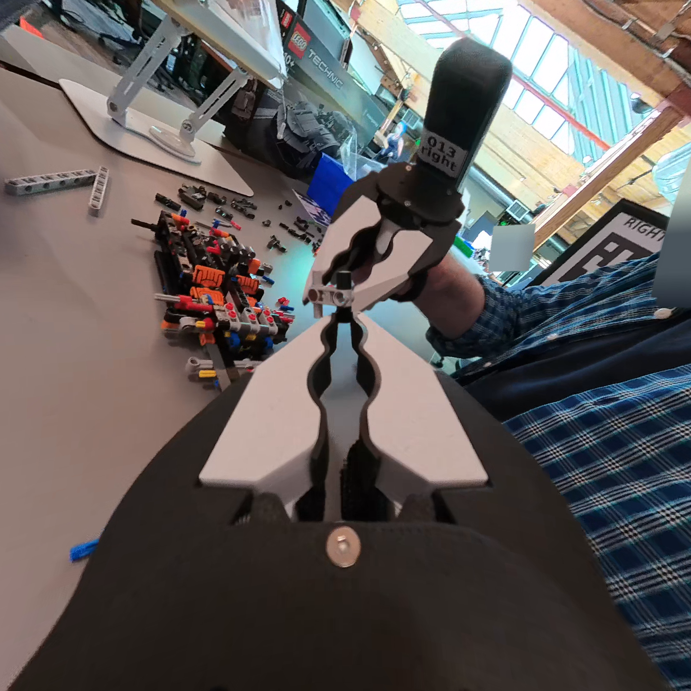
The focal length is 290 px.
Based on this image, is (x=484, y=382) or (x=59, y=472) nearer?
(x=59, y=472)

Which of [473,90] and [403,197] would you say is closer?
[473,90]

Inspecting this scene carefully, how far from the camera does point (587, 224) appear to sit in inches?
181.72

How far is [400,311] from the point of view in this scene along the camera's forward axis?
22.74 inches

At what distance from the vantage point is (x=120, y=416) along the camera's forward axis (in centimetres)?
16.2

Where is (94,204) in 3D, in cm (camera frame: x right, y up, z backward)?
(-21.7, 12.2, -25.1)

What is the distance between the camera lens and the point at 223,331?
22.1 centimetres

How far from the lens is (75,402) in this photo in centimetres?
15.4

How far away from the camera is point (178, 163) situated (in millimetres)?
416

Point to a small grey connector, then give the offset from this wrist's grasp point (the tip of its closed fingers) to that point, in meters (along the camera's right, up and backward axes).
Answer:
(331, 295), offset (-0.007, 0.008, 0.016)

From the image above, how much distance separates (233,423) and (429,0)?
763.7 centimetres

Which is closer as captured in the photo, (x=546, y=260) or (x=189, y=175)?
(x=189, y=175)

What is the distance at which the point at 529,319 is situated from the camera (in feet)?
1.255

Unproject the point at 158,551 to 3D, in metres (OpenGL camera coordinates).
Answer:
(-0.033, -0.037, -0.052)

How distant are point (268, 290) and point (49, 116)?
0.959 feet

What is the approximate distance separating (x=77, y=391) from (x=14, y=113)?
0.329m

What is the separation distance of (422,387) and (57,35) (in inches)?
168.84

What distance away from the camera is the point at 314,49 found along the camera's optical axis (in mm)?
594
